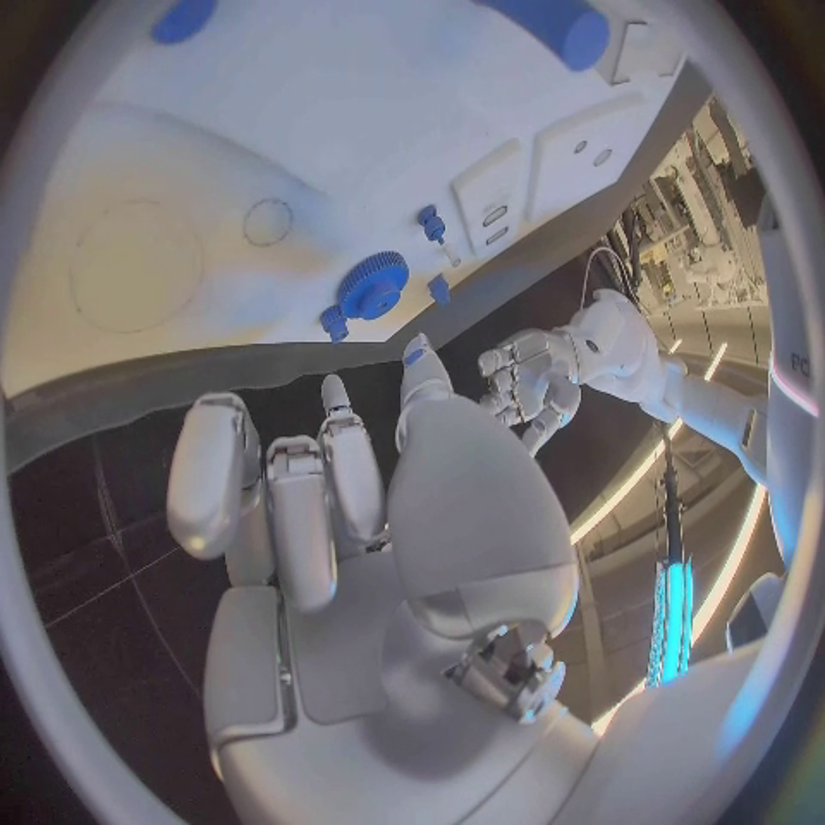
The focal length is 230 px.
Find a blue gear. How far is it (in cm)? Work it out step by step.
Pixel: (370, 287)
Edge pixels: (345, 315), (402, 258)
Span in pixels = √((402 − 345)² + (315 − 258)²) = 81 px
Physical span ≈ 5.6 cm
Distance from the camera = focal length × physical span / span in pixels = 230 × 5.6 / 81 = 15.9 cm
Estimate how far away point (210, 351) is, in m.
0.127
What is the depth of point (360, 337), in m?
0.281
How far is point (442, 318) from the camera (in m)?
0.418
